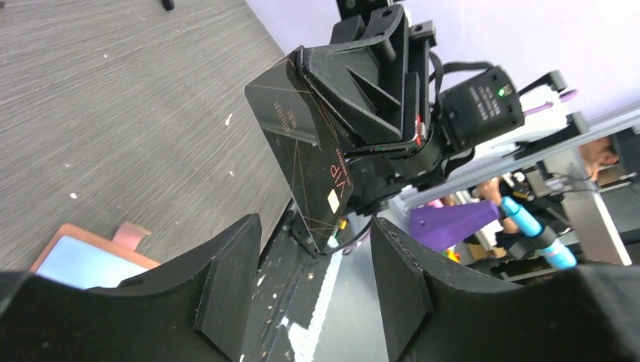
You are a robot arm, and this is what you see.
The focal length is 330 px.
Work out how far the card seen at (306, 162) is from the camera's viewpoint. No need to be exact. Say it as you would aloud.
Fifteen centimetres.
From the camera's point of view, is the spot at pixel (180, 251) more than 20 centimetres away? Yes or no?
Yes.
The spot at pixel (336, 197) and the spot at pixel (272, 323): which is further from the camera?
The spot at pixel (272, 323).
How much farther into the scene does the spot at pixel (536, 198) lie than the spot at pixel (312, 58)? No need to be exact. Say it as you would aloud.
Seventy-seven centimetres.
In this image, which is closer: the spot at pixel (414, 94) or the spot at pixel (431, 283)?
The spot at pixel (431, 283).
